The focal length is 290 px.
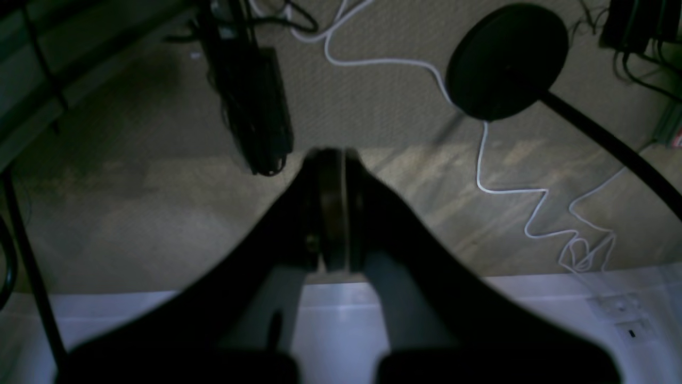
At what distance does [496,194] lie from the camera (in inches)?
32.00

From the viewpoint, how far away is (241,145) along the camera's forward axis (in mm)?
610

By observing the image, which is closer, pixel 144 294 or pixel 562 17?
pixel 562 17

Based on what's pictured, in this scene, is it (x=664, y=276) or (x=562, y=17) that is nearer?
(x=562, y=17)

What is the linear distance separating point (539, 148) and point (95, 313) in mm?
1468

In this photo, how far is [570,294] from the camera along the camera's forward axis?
1.105 meters

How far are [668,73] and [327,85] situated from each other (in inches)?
28.51

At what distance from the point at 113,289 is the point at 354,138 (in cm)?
99.0

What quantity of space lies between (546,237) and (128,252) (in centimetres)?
131.6

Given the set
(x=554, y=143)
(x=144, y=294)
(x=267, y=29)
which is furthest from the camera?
(x=144, y=294)

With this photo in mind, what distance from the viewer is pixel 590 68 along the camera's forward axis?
1.923 ft

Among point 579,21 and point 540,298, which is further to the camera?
point 540,298

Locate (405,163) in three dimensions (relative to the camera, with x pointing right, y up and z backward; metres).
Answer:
(0.155, 0.071, -0.716)

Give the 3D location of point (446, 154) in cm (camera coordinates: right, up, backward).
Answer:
(25.4, 9.2, -70.7)

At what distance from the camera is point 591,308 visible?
1.069 metres

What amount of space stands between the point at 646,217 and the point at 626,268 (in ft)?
1.155

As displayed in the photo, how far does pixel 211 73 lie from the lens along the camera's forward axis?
540mm

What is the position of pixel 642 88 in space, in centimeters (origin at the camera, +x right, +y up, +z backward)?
(65.3, 22.5, -62.2)

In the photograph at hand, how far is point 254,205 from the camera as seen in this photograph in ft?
2.519

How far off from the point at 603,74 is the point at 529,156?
21.3cm

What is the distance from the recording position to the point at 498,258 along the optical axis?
1.027 metres

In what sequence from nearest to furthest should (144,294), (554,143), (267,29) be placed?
(267,29) < (554,143) < (144,294)

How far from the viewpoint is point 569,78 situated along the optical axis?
0.596 meters
